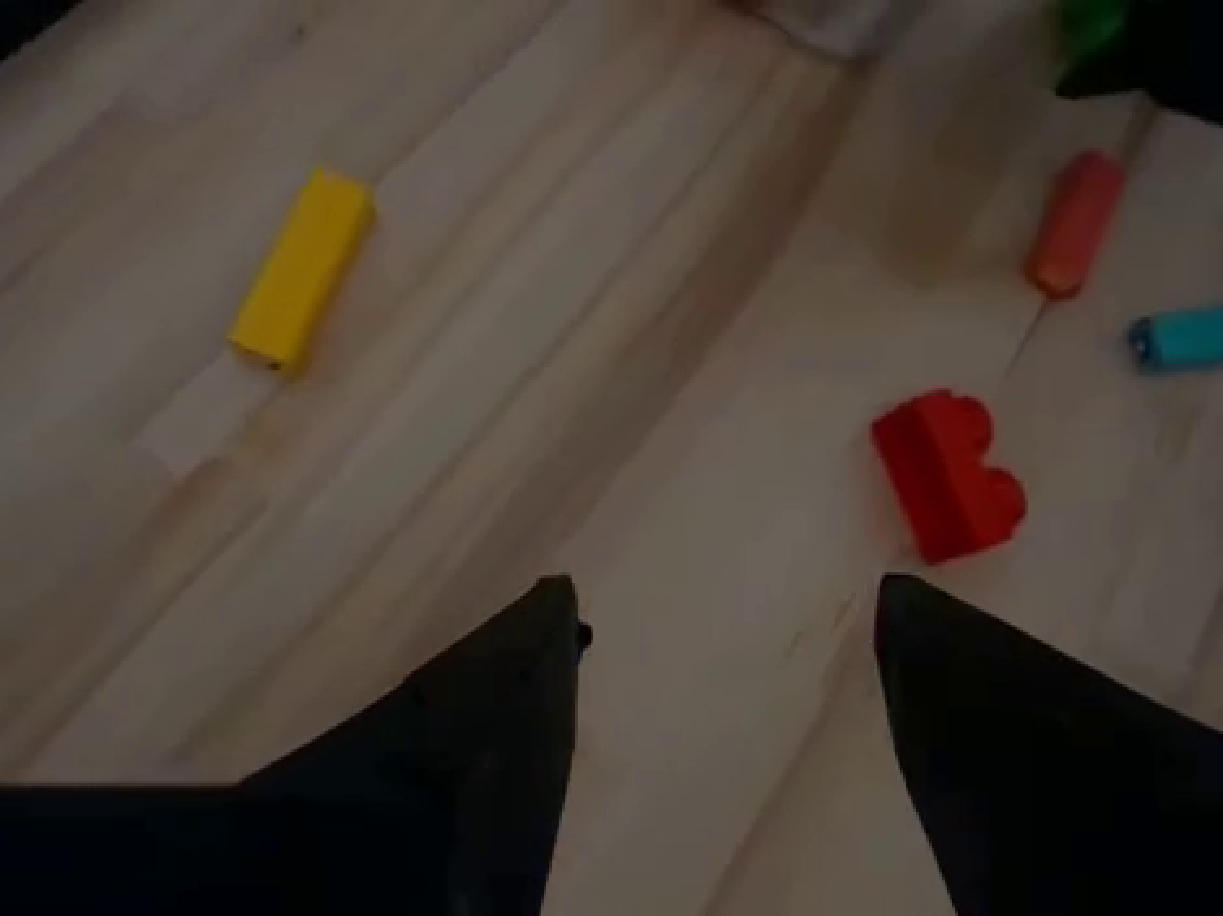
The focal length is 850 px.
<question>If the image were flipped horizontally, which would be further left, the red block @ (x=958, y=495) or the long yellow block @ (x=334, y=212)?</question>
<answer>the red block</answer>
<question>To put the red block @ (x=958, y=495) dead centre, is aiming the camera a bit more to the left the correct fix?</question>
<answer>no</answer>
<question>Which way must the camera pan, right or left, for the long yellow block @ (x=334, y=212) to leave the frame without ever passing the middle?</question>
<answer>right</answer>
